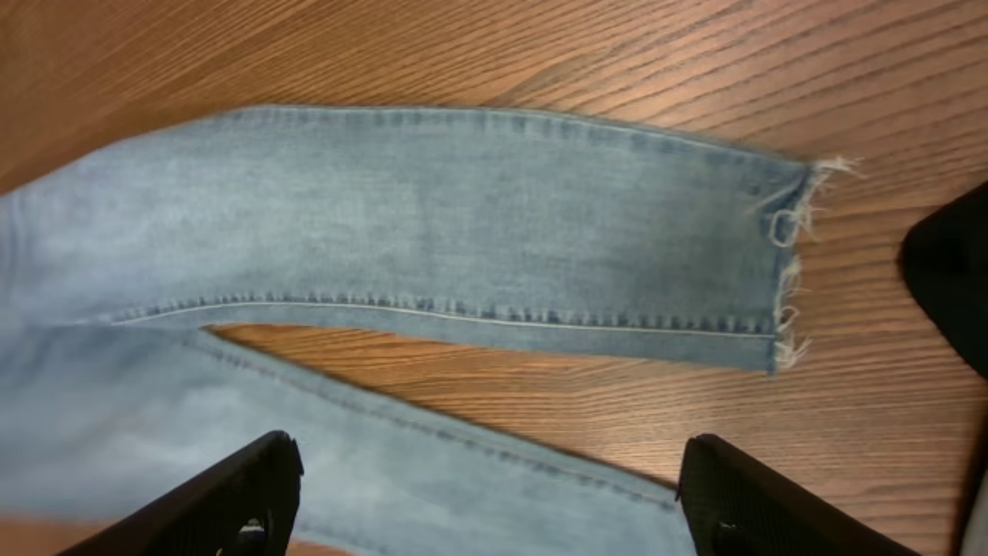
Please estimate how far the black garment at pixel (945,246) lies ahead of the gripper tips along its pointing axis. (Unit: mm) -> 158
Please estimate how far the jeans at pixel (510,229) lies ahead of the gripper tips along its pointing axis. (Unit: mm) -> 247
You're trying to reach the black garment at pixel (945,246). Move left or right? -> right
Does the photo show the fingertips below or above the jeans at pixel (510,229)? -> below
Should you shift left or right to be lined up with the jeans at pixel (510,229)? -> right
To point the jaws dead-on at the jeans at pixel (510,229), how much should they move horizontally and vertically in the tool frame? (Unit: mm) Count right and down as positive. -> (12, 40)
